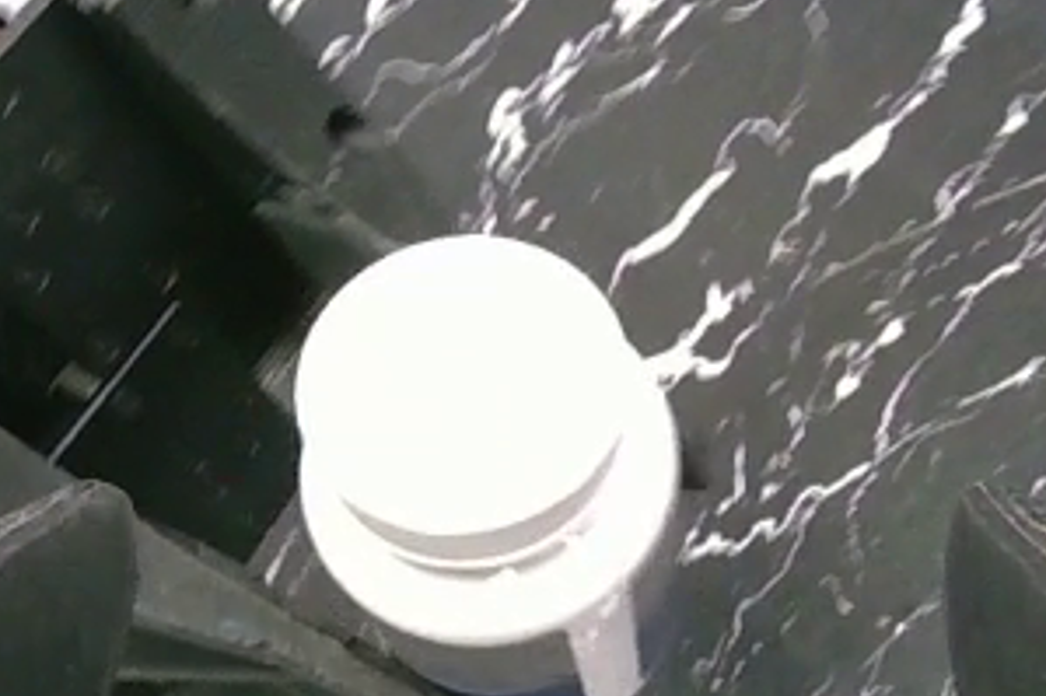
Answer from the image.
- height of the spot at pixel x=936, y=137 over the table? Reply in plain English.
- Its height is 0.0cm.
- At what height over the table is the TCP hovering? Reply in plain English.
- The drop is 27.6cm.
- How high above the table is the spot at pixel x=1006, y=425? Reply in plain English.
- Its height is 0.0cm.
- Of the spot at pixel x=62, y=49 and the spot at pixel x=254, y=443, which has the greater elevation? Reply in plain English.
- The spot at pixel x=62, y=49 is higher.
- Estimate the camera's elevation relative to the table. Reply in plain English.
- The camera is at 40.3cm.
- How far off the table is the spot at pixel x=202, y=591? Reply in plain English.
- Its height is 24.9cm.
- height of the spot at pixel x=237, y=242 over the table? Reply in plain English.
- It's 23.7cm up.
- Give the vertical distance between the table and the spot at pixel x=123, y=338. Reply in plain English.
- It's 24.8cm up.
